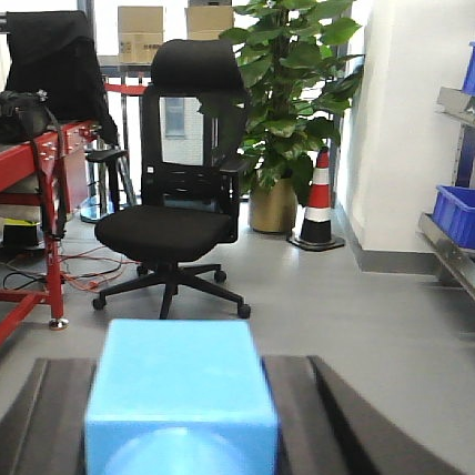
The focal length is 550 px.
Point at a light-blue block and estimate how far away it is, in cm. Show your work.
Position in the image: (181, 426)
Edges: (86, 426), (278, 426)
Size in pixels = 278 - 86 = 192 px
True size ~ 2.9 cm
Depth = focal length * true size / size in pixels = 550 * 2.9 / 192 = 8.3 cm
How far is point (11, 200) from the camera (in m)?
2.064
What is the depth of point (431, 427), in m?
1.628
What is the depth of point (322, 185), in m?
2.786
